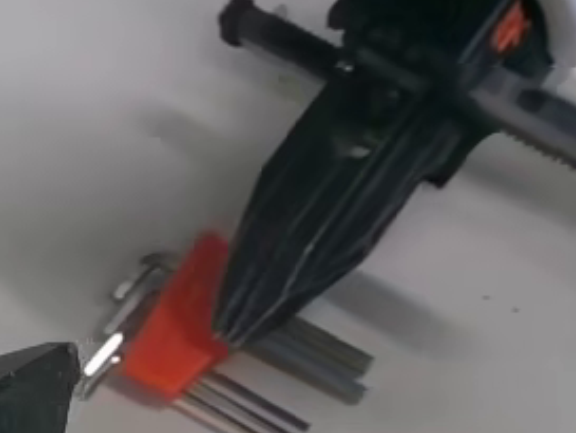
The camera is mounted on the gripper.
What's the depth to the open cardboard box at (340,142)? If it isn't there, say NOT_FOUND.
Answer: NOT_FOUND
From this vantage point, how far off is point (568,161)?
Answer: That's 18.8 cm.
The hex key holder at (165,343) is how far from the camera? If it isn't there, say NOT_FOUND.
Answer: About 19.6 cm from the camera.
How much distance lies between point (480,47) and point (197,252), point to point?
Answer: About 8.5 cm, straight-line.
